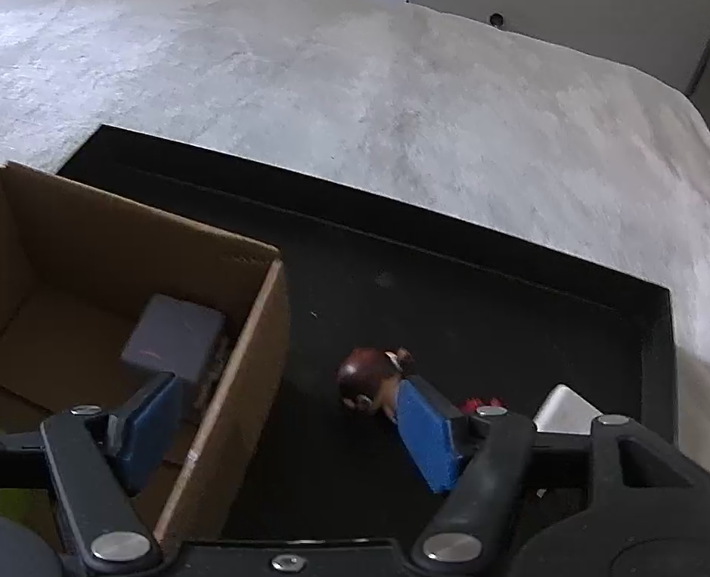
**Question:** The grey block near (171,341) is how far from the black tray near (462,280)?
**Answer:** 7.1 inches.

**Question:** depth from camera for the black tray near (462,280)
**Answer:** 13.3 inches.

**Question:** Check whether point (449,156) lies at a greater depth than the grey block near (171,341).
**Answer:** Yes.

**Question:** Depth reading at point (85,181)?
**Answer:** 13.1 inches.

**Question:** Based on this photo, what's the distance between point (528,133) and point (629,356)?
**Answer:** 9.1 inches.

**Question:** Give the depth of point (528,133) relative to the camera.
**Answer:** 18.5 inches.

